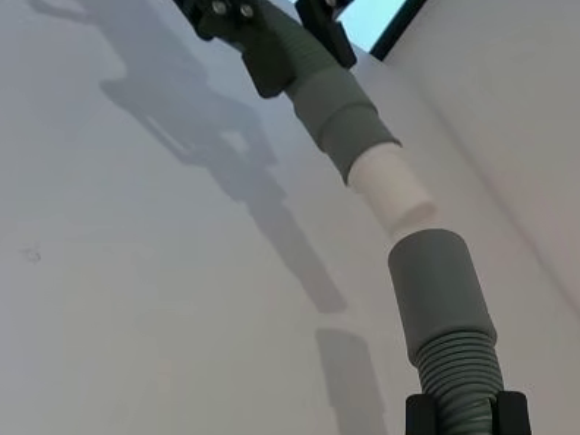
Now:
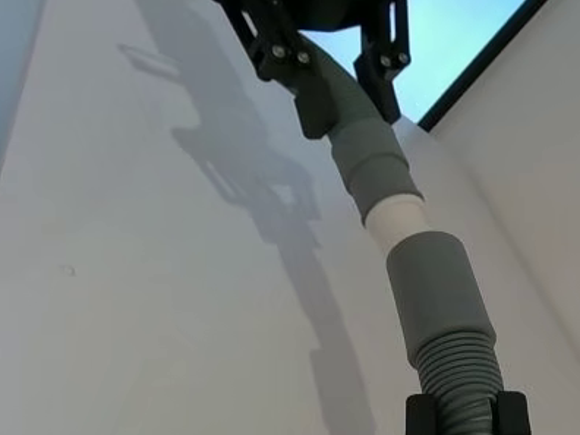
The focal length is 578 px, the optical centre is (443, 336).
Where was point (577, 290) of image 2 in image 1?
[550, 220]
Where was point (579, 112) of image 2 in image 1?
[539, 29]
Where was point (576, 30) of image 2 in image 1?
out of view
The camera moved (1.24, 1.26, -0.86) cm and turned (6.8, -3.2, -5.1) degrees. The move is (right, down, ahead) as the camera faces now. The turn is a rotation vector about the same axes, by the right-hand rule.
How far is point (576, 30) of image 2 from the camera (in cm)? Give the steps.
Same point in image 1: out of view, so can't triangulate
Estimated depth ≈ 80.6 cm
